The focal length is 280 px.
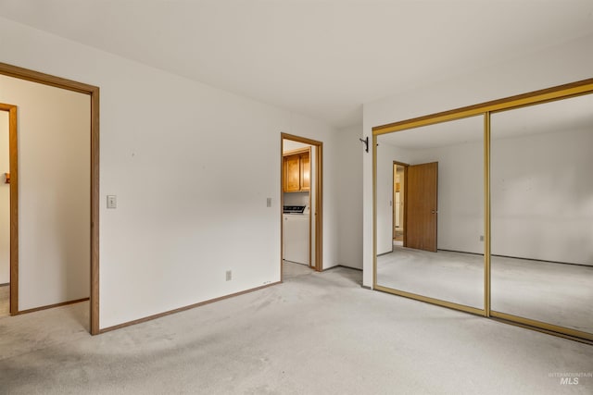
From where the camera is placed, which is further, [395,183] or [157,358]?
[395,183]

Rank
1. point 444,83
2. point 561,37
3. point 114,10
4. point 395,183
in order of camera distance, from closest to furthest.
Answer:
point 114,10, point 561,37, point 444,83, point 395,183

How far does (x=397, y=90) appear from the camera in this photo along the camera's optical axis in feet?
10.7

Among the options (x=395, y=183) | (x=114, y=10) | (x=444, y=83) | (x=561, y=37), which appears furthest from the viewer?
(x=395, y=183)

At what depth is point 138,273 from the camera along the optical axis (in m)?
2.61

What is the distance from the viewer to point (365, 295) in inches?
133

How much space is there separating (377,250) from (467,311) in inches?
45.9

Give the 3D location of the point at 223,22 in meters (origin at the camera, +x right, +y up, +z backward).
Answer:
(-0.54, 1.30, -2.04)

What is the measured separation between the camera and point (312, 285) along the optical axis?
377 centimetres

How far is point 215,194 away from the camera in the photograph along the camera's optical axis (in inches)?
126

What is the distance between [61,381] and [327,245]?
3.53 m

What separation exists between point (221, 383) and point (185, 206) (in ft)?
5.77

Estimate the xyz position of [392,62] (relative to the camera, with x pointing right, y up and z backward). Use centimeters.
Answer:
(92, 129, -264)

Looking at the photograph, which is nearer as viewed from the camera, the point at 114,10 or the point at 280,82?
the point at 114,10

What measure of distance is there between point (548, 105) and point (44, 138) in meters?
5.05

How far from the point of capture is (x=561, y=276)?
272 cm

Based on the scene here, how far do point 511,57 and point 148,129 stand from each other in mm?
3489

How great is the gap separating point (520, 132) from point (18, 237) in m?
5.16

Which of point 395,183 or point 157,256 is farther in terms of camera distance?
point 395,183

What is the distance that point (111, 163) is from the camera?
2.47m

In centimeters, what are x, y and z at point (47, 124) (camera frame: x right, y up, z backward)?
(-272, 80, -302)

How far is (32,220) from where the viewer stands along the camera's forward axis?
115 inches

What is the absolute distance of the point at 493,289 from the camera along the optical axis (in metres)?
2.81
